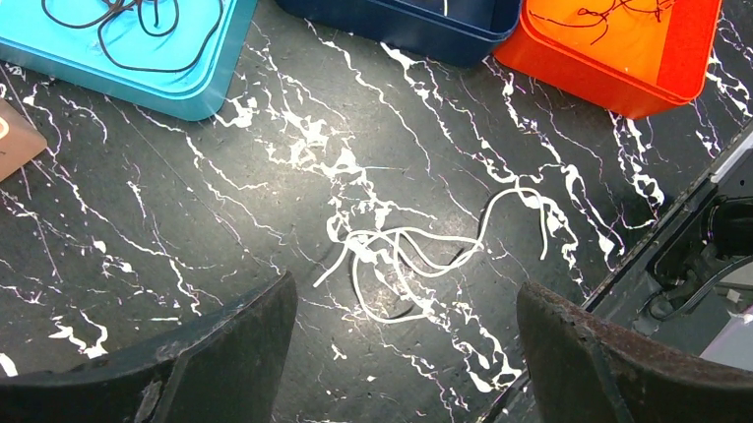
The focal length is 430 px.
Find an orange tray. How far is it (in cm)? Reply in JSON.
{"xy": [636, 53], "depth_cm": 41.6}
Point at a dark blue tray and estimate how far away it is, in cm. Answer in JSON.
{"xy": [456, 38], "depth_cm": 32.3}
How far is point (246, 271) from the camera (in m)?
0.318
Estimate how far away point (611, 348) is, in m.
0.081
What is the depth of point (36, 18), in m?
0.279
